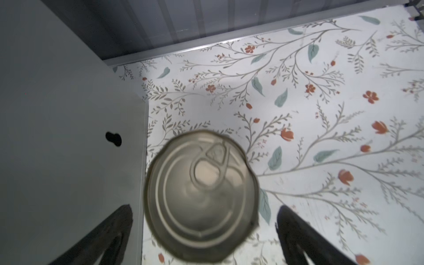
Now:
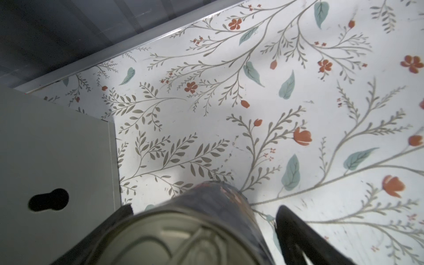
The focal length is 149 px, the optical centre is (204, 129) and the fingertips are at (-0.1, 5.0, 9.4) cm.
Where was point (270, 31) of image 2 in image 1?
[274, 58]
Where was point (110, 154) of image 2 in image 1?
[143, 126]
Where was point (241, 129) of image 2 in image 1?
[243, 123]
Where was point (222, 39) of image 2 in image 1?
[239, 58]
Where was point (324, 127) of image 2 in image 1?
[303, 130]
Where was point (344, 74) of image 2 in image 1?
[323, 96]
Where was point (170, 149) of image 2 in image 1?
[189, 129]
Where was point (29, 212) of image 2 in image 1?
[105, 139]
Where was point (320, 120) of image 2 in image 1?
[301, 125]
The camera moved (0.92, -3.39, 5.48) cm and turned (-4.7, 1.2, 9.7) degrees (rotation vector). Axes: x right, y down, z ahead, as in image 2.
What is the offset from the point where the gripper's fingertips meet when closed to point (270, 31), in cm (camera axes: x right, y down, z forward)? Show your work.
Same point in image 1: (274, 58)
Lens distortion: small, but non-square pixels can throw off triangulation
Depth ≈ 17.4 cm
Right of the camera ≈ 7.8 cm
Down from the camera ≈ -10.7 cm
Offset = (right, down, depth) − fingertips = (7.8, -10.7, 17.4) − (-0.1, 5.0, 9.4) = (7.9, -15.7, 8.0) cm
Is that point where the fingertips would close? no
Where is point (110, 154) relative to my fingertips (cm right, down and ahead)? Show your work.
Same point in image 1: (143, 126)
Lens distortion: small, but non-square pixels can throw off triangulation
Depth ≈ 17.0 cm
Right of the camera ≈ -10.7 cm
Down from the camera ≈ 2.7 cm
Offset = (right, down, depth) − fingertips = (-10.7, 2.7, 17.0) − (-0.1, 5.0, 9.4) = (-10.6, -2.3, 7.6) cm
Is that point where the fingertips would close? no
